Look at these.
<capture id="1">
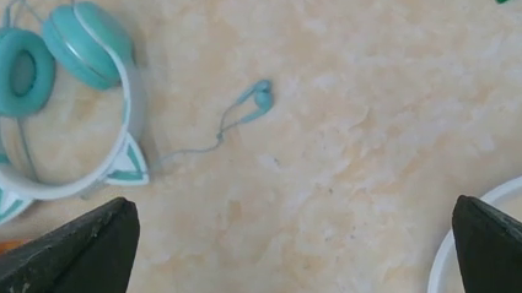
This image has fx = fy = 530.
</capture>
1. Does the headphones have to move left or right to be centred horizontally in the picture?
Right
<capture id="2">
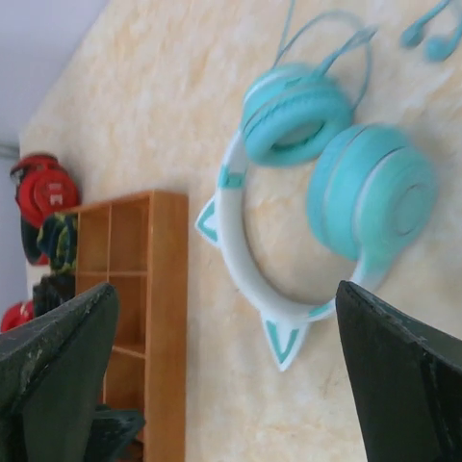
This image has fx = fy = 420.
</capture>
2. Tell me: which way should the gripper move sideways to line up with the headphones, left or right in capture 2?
Right
